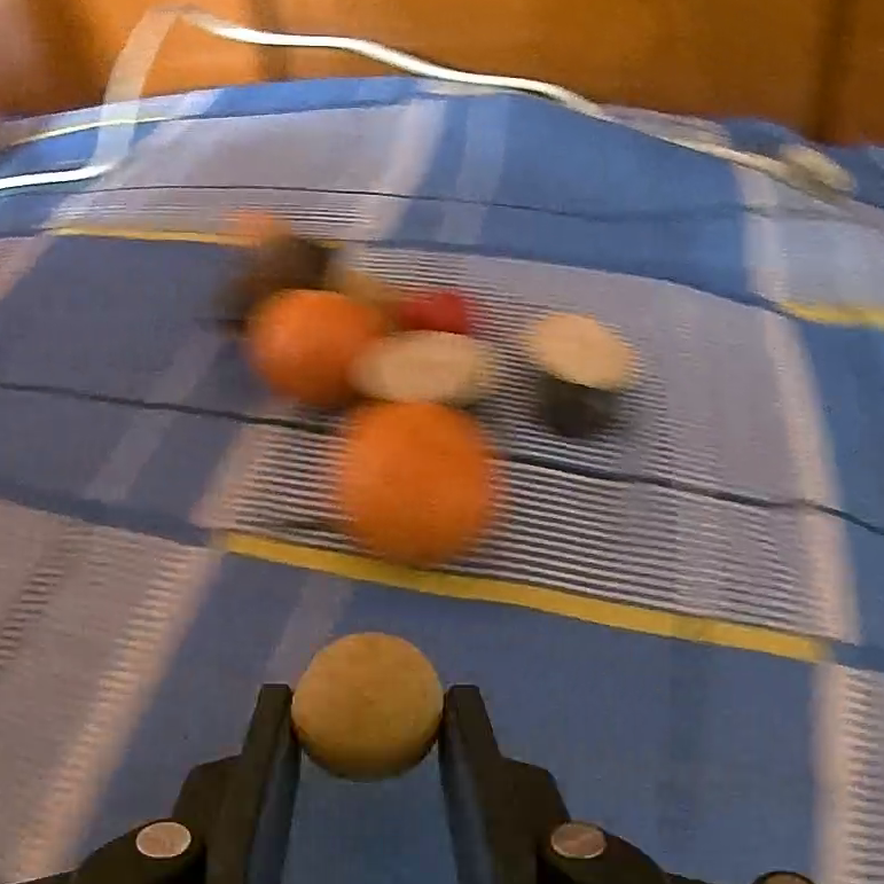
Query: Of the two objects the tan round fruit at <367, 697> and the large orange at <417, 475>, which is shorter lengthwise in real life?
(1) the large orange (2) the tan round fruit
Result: (2) the tan round fruit
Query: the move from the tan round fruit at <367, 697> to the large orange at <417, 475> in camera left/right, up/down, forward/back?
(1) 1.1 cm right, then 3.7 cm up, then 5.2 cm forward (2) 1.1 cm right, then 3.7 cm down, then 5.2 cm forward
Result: (1) 1.1 cm right, then 3.7 cm up, then 5.2 cm forward
